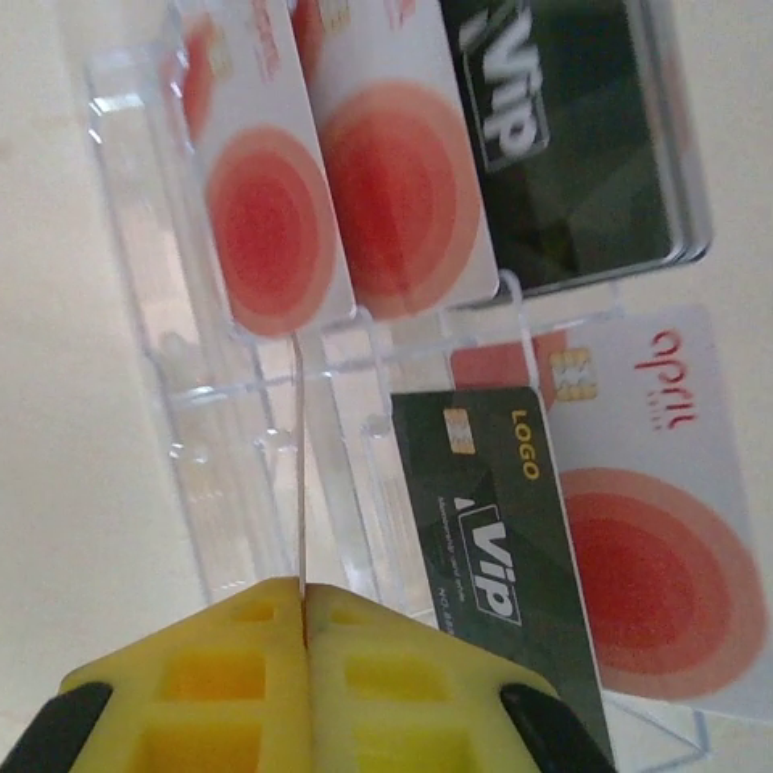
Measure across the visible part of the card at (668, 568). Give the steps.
Actual size: about 8.4 cm
Edges: (618, 319), (696, 706)
Size in the image = sqrt((696 - 618)^2 + (706 - 319)^2) = 395 px
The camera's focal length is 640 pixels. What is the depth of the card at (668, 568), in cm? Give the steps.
Depth = focal length * actual size / size in the image = 640 * 8.4 / 395 = 13.6 cm
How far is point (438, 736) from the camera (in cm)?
6.0
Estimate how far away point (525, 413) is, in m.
0.135
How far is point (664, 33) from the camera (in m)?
0.116
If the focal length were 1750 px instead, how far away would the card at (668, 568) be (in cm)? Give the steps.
Depth = focal length * actual size / size in the image = 1750 * 8.4 / 395 = 37.2 cm
